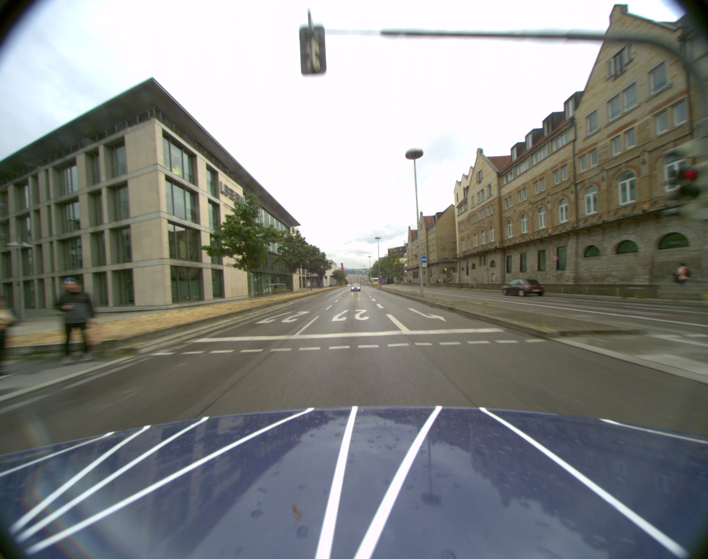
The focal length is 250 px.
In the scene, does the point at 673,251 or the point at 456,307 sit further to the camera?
the point at 673,251

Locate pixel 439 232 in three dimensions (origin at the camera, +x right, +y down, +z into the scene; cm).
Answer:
(2172, -1283, 6447)

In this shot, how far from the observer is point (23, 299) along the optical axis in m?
19.3

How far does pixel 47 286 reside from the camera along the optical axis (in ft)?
85.1

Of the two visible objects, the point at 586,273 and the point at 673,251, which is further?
the point at 586,273

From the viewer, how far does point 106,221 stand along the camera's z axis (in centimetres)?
2171

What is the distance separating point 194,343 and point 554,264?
31738 mm

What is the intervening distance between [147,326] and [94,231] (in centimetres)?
2165

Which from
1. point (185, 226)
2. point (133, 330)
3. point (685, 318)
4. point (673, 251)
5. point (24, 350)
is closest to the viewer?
point (24, 350)

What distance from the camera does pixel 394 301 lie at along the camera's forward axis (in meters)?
20.2

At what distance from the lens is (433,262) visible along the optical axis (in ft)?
214

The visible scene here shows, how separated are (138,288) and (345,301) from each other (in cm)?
1707

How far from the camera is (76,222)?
24512 mm

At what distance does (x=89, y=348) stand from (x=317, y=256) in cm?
4520

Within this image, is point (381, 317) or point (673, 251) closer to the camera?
point (381, 317)

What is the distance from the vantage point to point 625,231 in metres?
19.0

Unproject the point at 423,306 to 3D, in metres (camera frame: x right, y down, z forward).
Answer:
(4.24, 1.54, 15.51)

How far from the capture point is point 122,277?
2164cm

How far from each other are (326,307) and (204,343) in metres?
10.1

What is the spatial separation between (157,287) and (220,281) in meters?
8.48

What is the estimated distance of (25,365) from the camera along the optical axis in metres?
5.76

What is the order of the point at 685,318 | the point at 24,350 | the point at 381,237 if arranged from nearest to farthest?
the point at 24,350, the point at 685,318, the point at 381,237

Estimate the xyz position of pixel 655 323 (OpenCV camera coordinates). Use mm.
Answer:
(9827, 1355, 8144)
